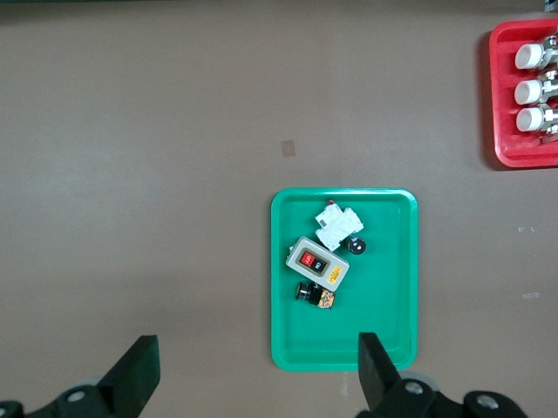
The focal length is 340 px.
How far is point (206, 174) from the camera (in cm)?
62.5
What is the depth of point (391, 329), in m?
0.63
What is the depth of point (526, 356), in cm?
64.2
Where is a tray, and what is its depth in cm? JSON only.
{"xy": [315, 339], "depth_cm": 63.1}
